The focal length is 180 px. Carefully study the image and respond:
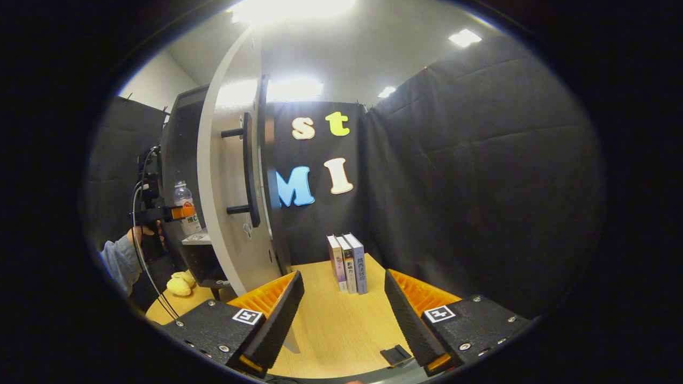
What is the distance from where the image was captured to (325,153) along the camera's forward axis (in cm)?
48.2

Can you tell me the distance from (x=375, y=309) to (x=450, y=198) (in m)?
0.25

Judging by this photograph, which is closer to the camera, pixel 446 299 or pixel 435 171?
pixel 446 299

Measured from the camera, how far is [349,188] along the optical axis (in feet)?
1.55

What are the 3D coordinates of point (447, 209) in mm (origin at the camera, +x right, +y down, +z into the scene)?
(199, 36, 277)

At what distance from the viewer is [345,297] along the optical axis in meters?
0.22

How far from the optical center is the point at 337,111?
1.716ft

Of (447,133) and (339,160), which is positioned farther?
(339,160)

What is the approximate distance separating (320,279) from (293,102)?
581mm

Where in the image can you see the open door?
[223,181]

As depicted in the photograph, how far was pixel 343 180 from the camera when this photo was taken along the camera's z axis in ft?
1.56

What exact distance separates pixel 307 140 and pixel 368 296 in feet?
1.51

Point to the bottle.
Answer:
[191,226]

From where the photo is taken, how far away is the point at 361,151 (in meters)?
0.50

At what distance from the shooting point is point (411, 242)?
0.36 meters

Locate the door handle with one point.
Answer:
(247, 171)

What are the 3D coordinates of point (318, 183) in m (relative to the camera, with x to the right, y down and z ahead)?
(-0.061, -0.026, 0.460)

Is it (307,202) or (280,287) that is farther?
(307,202)

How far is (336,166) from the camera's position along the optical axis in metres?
0.48

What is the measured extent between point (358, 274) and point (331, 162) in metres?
0.35
